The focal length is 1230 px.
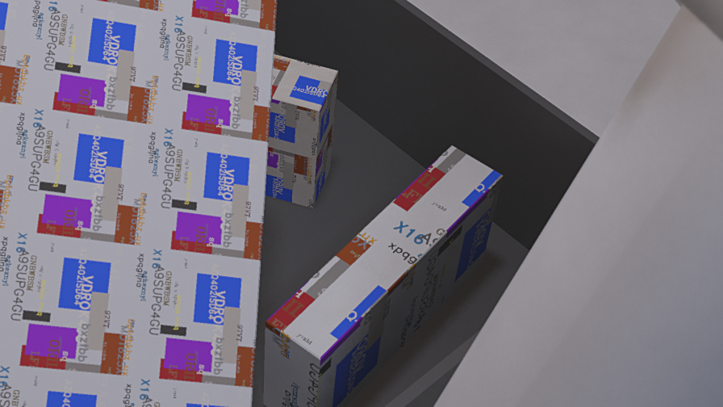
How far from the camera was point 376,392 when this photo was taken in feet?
2.354

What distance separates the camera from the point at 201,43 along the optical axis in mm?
618

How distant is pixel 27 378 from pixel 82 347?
2.7 centimetres

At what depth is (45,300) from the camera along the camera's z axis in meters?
0.554

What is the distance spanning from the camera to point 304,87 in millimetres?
750

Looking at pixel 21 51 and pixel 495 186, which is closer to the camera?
pixel 21 51

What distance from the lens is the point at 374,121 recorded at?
854 millimetres

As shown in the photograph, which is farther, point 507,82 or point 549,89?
point 549,89

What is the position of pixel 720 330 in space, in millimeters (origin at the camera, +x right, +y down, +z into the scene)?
(79, 28, 271)

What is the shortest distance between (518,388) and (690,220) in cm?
7.2

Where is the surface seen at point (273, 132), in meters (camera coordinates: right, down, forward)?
(-0.054, -0.044, 0.764)

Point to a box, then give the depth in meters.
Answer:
[381,286], 0.665 meters

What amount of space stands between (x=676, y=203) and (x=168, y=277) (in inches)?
13.83

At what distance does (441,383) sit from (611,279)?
323 millimetres

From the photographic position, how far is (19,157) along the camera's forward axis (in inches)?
22.49

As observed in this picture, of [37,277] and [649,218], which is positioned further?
[37,277]

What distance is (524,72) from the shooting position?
0.912 m

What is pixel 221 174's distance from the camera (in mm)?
599
